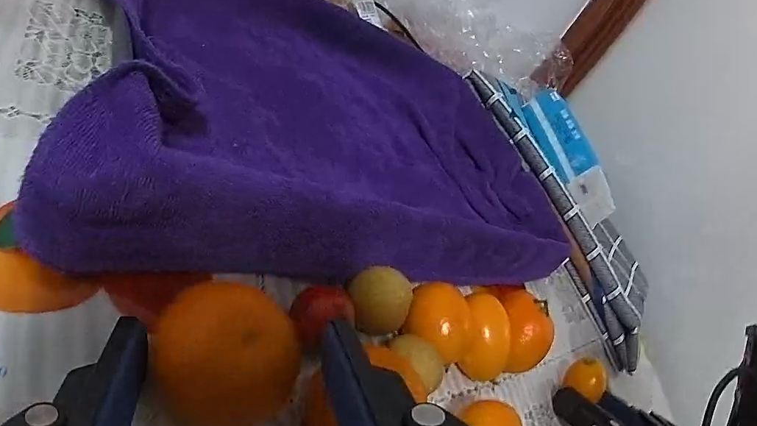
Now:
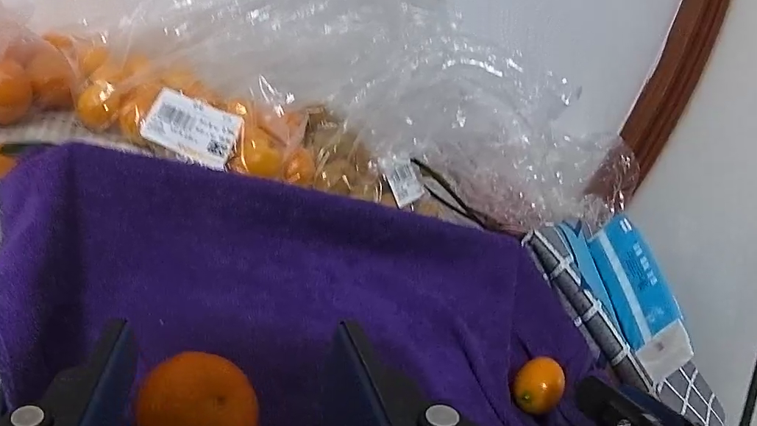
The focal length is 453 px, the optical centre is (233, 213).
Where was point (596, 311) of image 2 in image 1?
[525, 135]
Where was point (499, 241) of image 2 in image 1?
[444, 70]
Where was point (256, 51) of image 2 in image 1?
out of view
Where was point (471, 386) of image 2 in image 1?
[423, 148]
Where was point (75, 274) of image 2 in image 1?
[146, 1]
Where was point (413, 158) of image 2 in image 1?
[376, 1]
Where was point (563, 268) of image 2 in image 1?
[497, 99]
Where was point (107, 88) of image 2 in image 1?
out of view
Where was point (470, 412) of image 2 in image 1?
[425, 162]
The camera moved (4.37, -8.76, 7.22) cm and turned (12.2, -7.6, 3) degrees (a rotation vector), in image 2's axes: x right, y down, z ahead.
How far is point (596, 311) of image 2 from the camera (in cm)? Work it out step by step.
Match in image 1: (525, 135)
Lens distortion: too large to triangulate
Depth ≈ 24.6 cm
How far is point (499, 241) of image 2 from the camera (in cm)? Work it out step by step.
Match in image 1: (444, 70)
Lens distortion: too large to triangulate
Depth ≈ 29.2 cm
